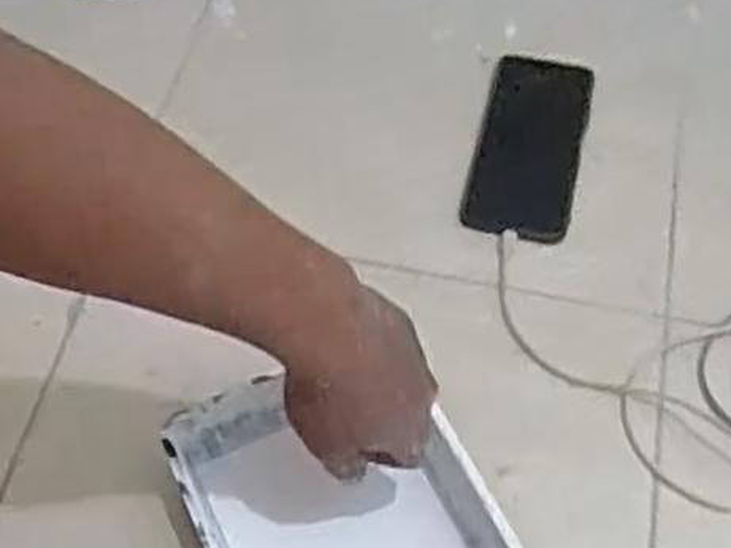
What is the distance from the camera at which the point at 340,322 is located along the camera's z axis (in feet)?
1.457

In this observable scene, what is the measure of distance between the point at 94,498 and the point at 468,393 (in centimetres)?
25.1

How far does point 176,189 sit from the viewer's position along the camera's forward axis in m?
0.366

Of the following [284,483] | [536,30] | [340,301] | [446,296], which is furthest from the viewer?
[536,30]

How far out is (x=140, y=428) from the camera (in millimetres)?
672

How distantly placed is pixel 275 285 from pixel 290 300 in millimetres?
11

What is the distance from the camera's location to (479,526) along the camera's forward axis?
58.8 centimetres

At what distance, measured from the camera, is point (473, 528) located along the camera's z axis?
588 mm

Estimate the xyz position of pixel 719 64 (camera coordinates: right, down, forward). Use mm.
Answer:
(289, -172, 837)

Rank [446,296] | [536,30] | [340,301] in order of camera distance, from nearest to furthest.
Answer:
[340,301] < [446,296] < [536,30]

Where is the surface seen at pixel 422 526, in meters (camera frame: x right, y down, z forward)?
(0.034, 0.153, 0.618)

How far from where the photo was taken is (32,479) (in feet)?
2.123

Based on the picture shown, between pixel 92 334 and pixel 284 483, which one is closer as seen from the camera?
pixel 284 483

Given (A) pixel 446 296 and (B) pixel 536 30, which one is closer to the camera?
(A) pixel 446 296

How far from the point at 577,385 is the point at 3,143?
0.450 metres

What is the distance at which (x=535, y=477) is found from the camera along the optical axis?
64.3 centimetres

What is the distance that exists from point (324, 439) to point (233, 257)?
0.134 m

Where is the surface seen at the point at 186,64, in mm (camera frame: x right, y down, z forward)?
(-145, -170, 813)

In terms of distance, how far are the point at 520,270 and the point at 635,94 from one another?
8.63 inches

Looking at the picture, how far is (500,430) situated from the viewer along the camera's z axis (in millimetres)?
655

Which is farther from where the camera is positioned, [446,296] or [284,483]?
[446,296]

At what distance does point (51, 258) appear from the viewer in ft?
1.166

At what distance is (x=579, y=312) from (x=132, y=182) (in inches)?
16.37
